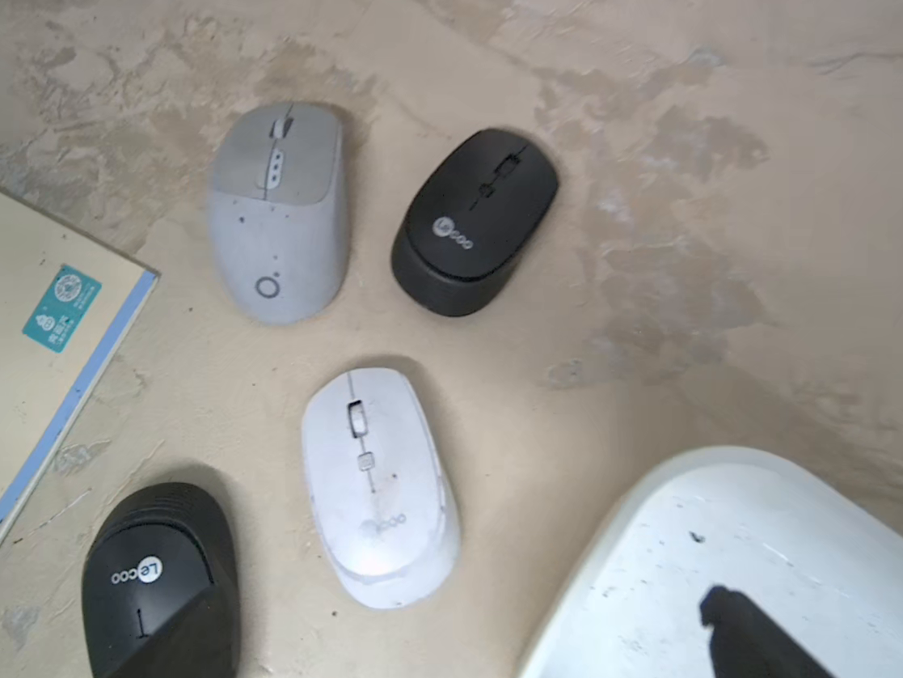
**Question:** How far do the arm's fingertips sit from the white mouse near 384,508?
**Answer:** Approximately 5.7 inches.

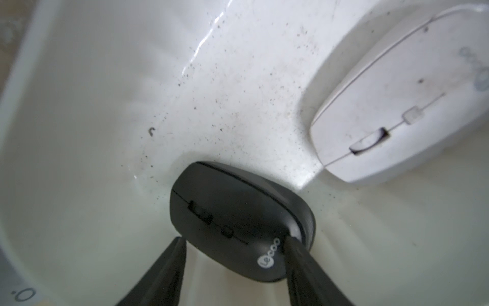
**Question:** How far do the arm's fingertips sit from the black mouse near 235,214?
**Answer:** Approximately 0.8 inches.

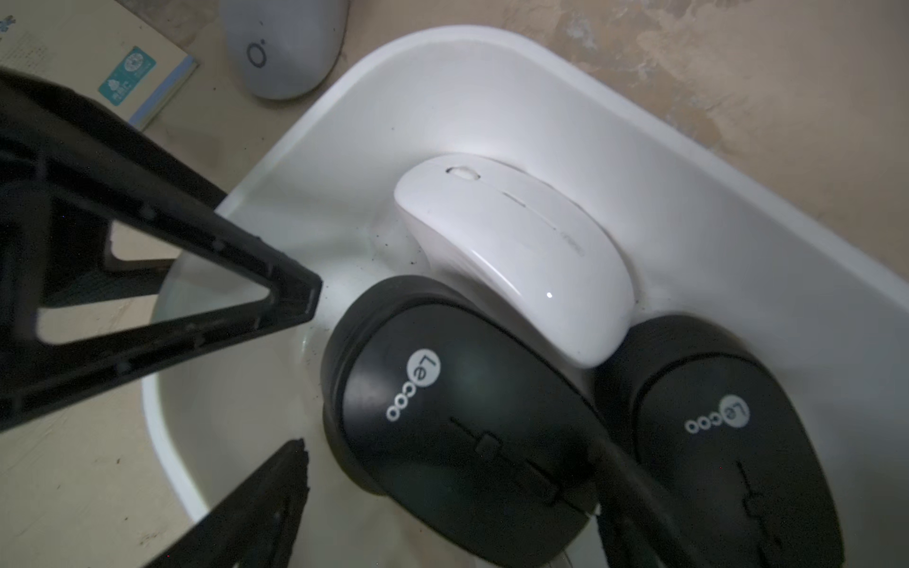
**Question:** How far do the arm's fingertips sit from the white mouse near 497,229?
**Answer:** Approximately 2.9 inches.

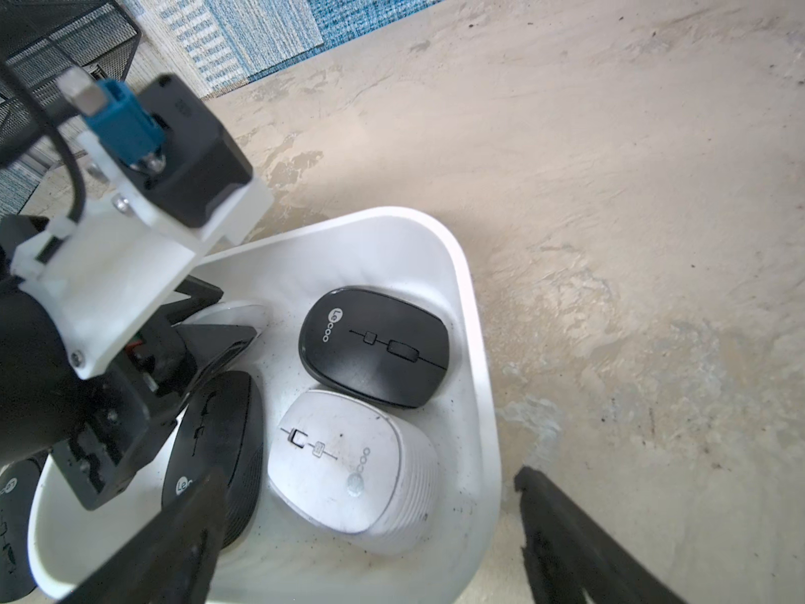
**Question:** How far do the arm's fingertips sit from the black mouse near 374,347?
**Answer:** Approximately 4.0 inches.

